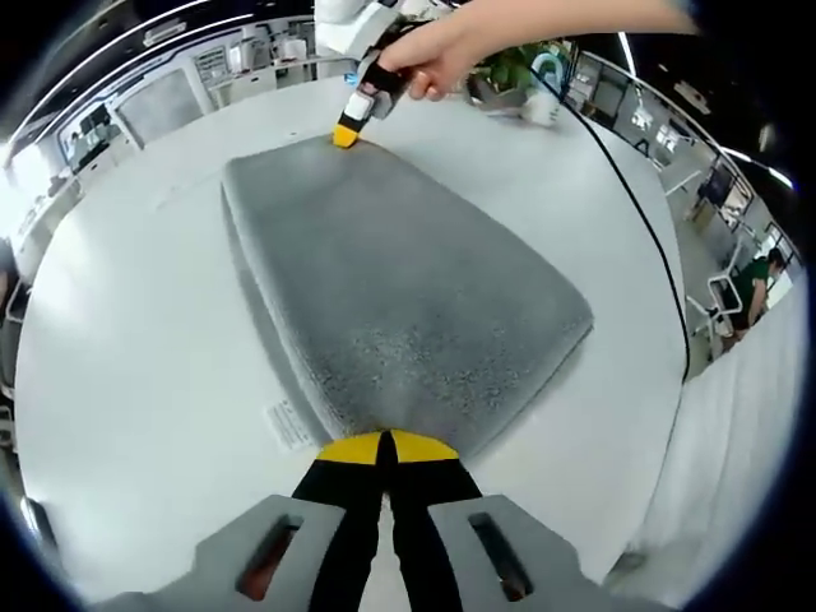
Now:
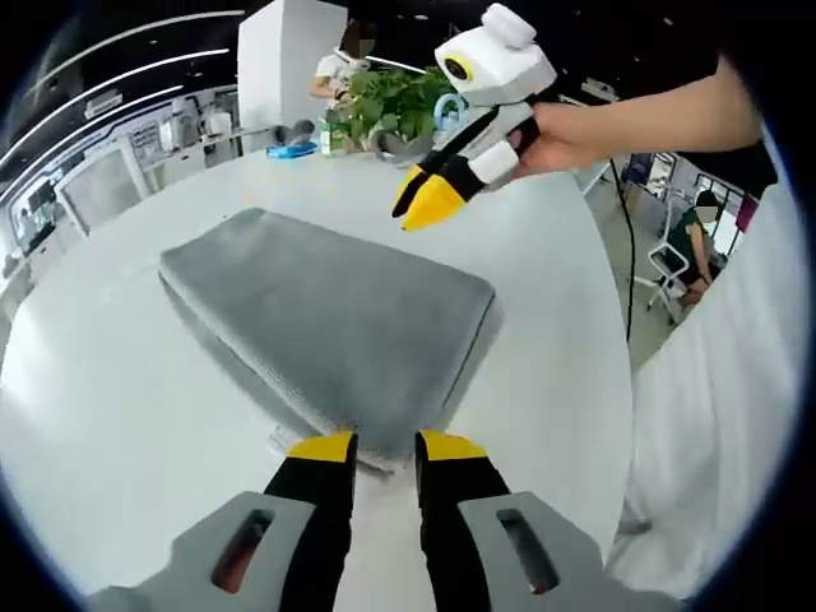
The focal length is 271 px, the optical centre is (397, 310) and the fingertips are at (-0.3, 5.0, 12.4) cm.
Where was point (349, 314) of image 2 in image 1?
[411, 280]
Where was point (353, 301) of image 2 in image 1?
[419, 266]
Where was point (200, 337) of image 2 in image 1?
[240, 265]
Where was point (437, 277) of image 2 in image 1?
[526, 265]
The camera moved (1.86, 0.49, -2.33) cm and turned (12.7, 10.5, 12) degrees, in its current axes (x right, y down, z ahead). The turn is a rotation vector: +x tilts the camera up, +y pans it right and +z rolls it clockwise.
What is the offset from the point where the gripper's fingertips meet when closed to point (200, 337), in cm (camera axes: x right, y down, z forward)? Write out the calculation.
Same point in image 1: (240, 265)
Lens distortion: too large to triangulate
Depth ≈ 17.8 cm
Right of the camera ≈ -16.0 cm
Down from the camera ≈ 2.2 cm
Offset = (right, down, depth) - fingertips = (-16.0, 2.2, 17.8) - (-0.3, 5.0, 12.4) = (-15.7, -2.8, 5.4) cm
Between the fingers? no
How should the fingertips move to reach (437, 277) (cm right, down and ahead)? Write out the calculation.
Same point in image 1: (526, 265)
Lens distortion: too large to triangulate
Depth ≈ 24.5 cm
Right of the camera ≈ 3.8 cm
Down from the camera ≈ -3.0 cm
Offset = (right, down, depth) - fingertips = (3.8, -3.0, 24.5) - (-0.3, 5.0, 12.4) = (4.1, -8.0, 12.1) cm
Between the fingers? no
